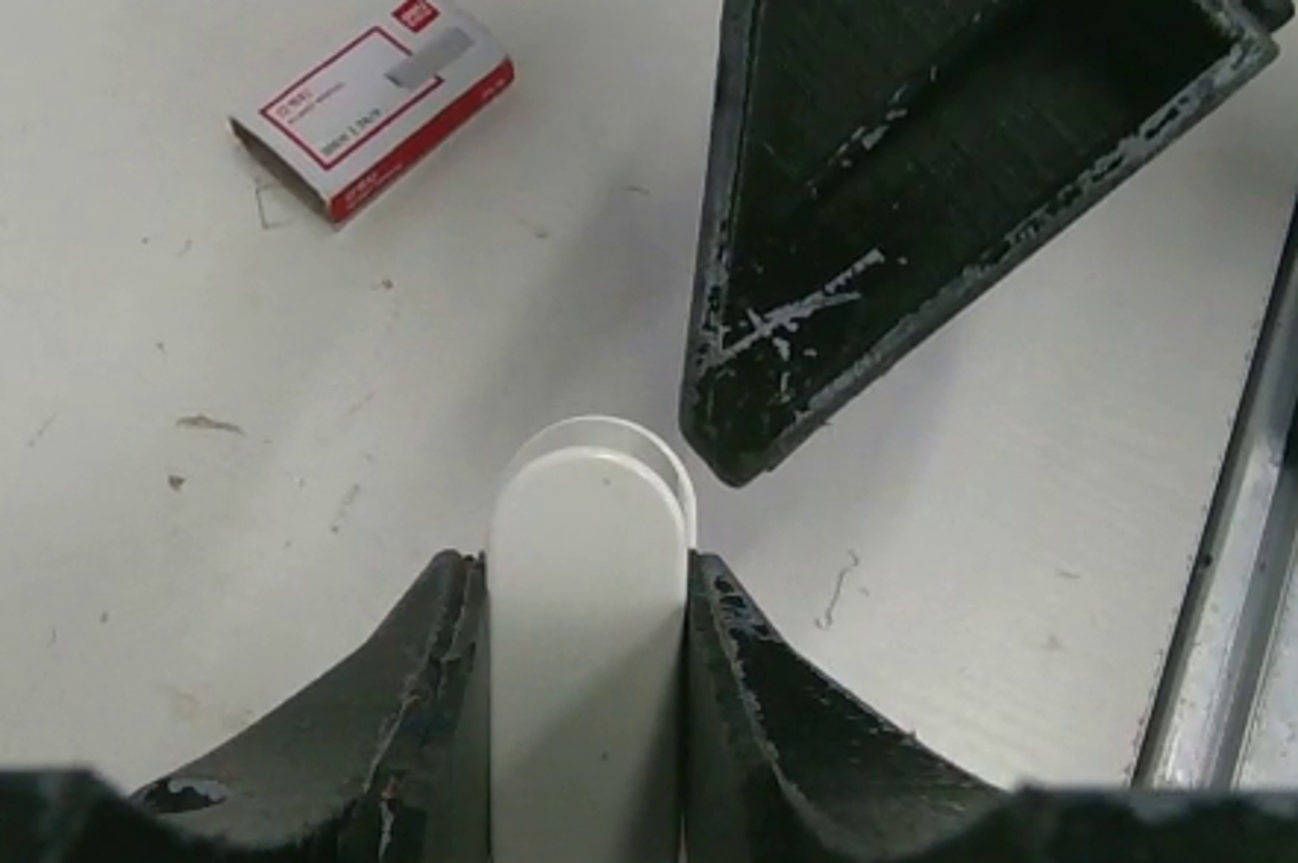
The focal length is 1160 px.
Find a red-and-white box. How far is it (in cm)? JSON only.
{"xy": [365, 110], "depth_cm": 30.2}
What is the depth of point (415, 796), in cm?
7.7
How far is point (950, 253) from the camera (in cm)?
14.4
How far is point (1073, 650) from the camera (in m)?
0.274
